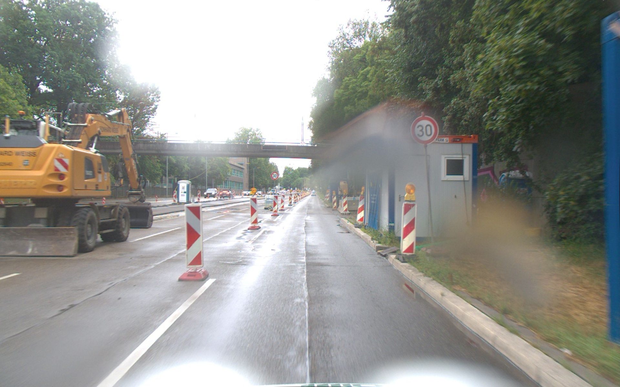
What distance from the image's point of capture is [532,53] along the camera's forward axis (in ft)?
25.3

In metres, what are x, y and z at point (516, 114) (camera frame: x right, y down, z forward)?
(4.12, -1.48, 10.66)

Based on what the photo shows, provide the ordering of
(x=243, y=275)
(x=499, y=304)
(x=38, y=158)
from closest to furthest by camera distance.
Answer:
(x=499, y=304) < (x=243, y=275) < (x=38, y=158)

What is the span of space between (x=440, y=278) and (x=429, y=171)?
632cm

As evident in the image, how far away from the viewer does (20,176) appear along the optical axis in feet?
36.8

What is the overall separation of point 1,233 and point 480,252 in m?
11.1

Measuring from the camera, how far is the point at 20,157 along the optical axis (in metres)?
11.3

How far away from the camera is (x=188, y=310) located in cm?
662

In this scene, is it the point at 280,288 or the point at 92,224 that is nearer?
the point at 280,288

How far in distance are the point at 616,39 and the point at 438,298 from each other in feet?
14.0

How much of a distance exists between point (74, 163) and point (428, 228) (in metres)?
9.05

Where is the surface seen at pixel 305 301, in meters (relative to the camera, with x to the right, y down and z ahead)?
(-0.14, 1.49, 7.34)

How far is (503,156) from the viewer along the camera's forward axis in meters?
15.6

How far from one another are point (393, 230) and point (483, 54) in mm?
6223

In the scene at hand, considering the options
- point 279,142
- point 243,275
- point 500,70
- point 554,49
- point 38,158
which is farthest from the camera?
point 279,142

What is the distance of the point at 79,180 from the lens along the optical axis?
12041mm

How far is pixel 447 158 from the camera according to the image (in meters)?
14.3

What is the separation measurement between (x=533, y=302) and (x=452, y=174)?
7826 mm

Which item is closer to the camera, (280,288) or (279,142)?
(280,288)

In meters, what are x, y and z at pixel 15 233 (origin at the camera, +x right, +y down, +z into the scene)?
(-6.58, 0.91, 11.45)

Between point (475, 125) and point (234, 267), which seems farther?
point (475, 125)

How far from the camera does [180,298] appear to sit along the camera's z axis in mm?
7345

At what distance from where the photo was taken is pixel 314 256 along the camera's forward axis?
40.5 feet
